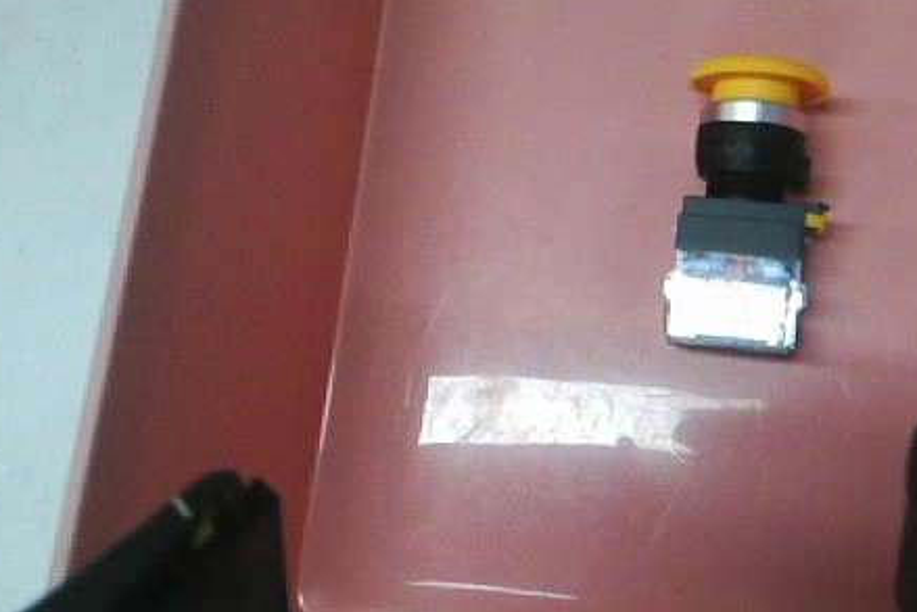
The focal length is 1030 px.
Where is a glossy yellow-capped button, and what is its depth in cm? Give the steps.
Location: (744, 74)
Edge pixels: (690, 75), (827, 83)
Apparent size = √((827 - 690)² + (83 - 75)²) = 137 px
Real size ≈ 3.6 cm
Distance from the camera = focal length × real size / apparent size = 1030 × 3.6 / 137 = 27.1 cm
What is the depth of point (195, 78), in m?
0.238
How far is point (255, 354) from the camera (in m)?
0.272
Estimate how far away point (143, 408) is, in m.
0.228
